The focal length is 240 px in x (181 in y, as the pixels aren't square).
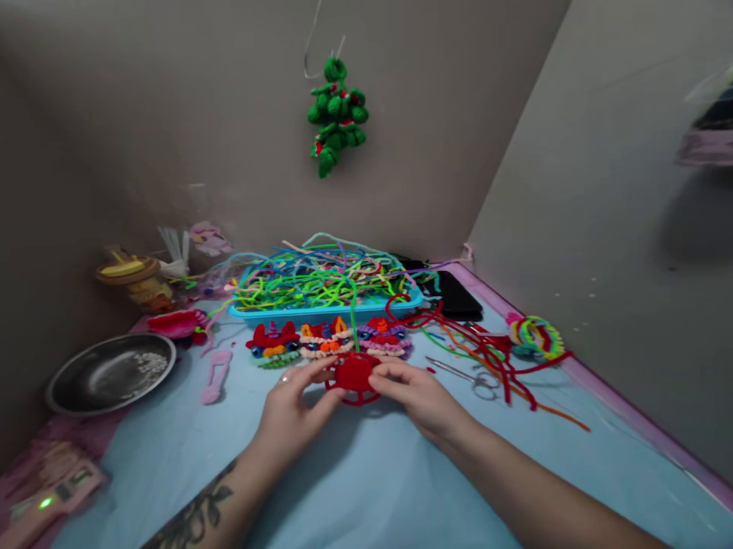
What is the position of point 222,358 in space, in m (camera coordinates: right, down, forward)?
(-0.244, 0.190, 0.375)

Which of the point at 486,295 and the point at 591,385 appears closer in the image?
the point at 591,385

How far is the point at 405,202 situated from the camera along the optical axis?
0.601 meters

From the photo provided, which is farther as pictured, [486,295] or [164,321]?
[486,295]

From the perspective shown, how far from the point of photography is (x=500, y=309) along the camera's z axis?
1.778 feet

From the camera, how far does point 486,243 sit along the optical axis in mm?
582

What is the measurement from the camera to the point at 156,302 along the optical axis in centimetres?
40.5

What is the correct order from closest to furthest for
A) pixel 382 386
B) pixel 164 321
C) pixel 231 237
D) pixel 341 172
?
pixel 382 386 < pixel 164 321 < pixel 231 237 < pixel 341 172

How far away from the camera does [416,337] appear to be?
0.452 meters

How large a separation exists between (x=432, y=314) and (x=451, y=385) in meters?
0.162

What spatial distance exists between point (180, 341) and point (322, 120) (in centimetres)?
55.4

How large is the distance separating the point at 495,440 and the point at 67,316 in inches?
30.32

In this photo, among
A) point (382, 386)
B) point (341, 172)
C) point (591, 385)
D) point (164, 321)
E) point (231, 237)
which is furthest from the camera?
point (341, 172)

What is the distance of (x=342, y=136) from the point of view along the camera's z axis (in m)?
0.361

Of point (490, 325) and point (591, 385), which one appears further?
point (490, 325)

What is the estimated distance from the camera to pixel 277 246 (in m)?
0.506

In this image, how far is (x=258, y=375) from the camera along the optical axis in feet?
1.170

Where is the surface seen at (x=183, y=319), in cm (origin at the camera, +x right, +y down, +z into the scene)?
(-31.9, 10.6, 37.7)

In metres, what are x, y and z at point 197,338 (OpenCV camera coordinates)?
(-0.309, 0.158, 0.399)

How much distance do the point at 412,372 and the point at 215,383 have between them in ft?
0.958

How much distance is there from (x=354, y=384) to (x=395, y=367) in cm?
5.9

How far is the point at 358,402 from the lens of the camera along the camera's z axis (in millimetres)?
289

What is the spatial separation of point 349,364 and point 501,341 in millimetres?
314
